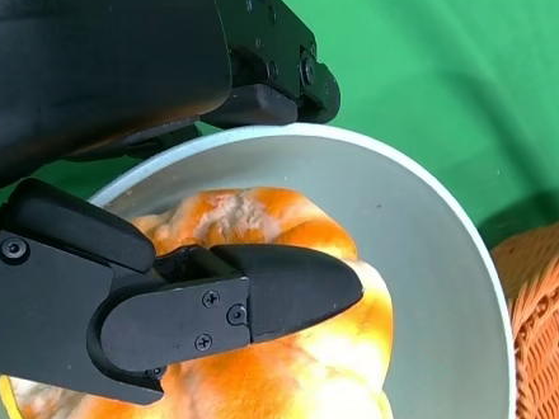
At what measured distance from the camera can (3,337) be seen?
0.297 feet

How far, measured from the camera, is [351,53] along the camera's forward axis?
23.5 centimetres

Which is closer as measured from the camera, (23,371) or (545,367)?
(23,371)

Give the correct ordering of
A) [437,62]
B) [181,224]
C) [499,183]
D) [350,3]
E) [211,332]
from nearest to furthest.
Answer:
[211,332]
[181,224]
[350,3]
[437,62]
[499,183]

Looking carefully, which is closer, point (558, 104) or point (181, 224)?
point (181, 224)

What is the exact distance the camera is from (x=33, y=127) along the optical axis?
0.220 feet

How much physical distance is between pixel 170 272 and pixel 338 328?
0.06 m

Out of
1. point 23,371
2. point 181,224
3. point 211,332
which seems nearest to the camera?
point 23,371

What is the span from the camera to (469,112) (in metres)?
0.29

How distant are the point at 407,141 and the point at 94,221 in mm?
193

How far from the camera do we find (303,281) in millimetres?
130

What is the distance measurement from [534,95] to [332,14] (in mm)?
162

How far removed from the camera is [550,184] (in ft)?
1.11

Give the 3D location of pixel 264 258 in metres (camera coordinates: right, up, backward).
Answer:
(-0.004, -0.012, -0.126)

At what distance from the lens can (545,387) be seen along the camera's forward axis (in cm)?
33.9

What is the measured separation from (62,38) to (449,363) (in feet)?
0.73

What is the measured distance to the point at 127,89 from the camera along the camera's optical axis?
0.256ft

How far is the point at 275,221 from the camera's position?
0.17 m

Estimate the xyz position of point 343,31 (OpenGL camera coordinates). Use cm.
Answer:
(2.9, 8.0, -23.2)

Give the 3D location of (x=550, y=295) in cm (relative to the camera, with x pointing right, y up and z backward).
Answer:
(11.4, -3.6, -21.5)

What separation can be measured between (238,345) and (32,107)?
0.248 feet

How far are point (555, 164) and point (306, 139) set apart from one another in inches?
9.54

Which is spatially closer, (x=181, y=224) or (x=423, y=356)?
(x=181, y=224)
